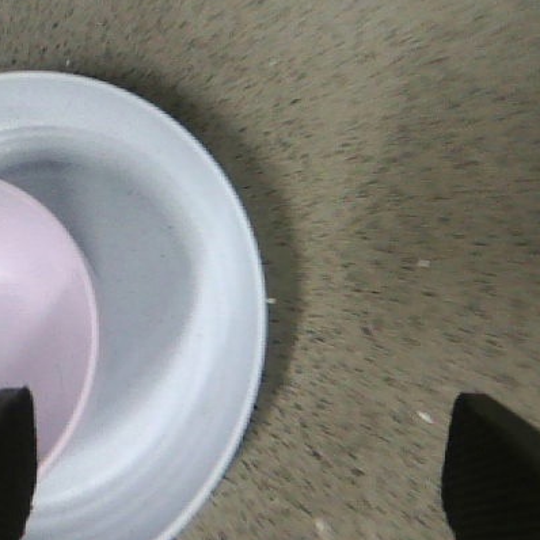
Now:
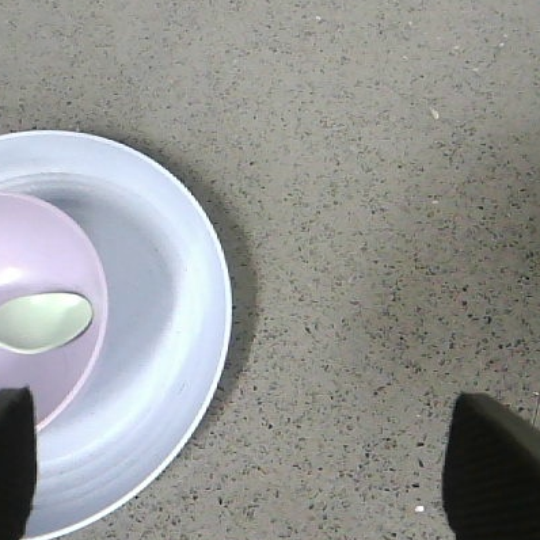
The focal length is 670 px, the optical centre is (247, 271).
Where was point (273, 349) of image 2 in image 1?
[321, 356]
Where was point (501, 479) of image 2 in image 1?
on the gripper
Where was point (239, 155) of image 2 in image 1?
[277, 91]
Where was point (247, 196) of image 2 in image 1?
[287, 148]
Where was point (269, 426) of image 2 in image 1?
[316, 456]
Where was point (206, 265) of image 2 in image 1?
[232, 252]
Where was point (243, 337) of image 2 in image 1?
[282, 340]
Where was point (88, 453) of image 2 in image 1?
[95, 491]
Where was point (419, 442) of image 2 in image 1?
hidden
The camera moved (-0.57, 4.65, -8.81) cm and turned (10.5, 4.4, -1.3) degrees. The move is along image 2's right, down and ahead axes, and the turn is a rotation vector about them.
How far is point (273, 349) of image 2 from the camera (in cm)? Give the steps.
Match in image 1: (321, 356)
Lens distortion: small
Corrected for the turn = (321, 356) rotated by (-10.5, -4.4, 1.3) degrees = (268, 486)
Parallax in y = 486 - 349 = 137 px
Pixels from centre = 486 - 271 = 215 px
Depth = (focal length · move down - pixels from centre · move ahead) / parallax = (670 · 4.65 - 215 · (-8.81)) / 137 = (3115.5 - (-1894.15)) / 137 = 5009.65 / 137 = 36.6 cm
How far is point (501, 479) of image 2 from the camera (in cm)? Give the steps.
Match in image 1: it moves with the camera, so can't triangulate
Depth ≈ 10.0 cm
